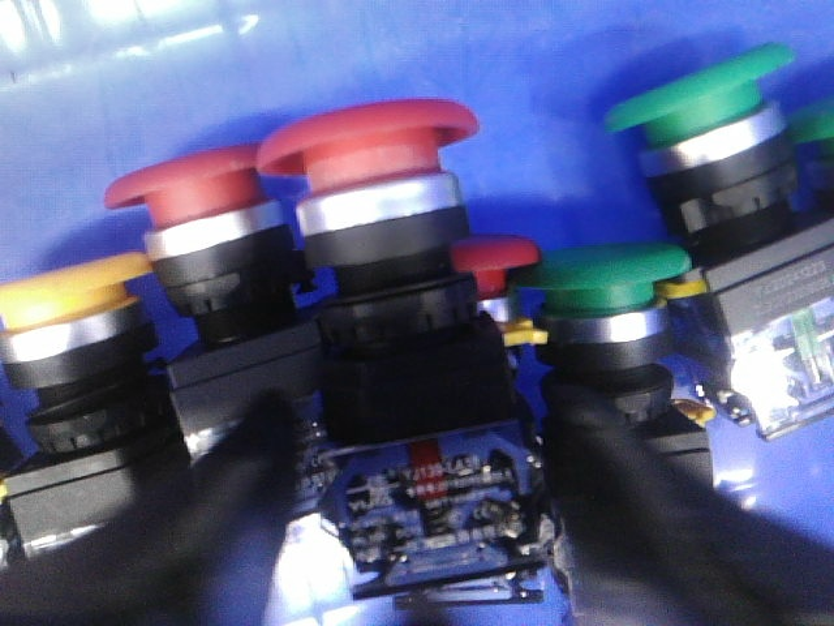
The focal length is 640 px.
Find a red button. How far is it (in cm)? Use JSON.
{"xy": [206, 183], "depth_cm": 12.2}
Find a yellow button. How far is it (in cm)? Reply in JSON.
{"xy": [65, 294], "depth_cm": 11.9}
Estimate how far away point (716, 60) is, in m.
0.156
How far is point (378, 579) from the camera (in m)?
0.104
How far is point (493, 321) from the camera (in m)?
0.108
